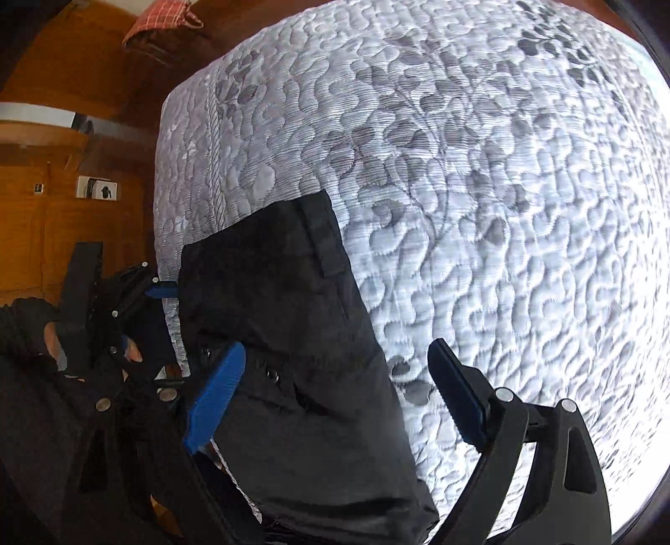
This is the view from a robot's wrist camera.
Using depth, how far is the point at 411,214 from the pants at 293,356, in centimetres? 13.3
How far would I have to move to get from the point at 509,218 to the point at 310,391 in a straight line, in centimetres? 19.4
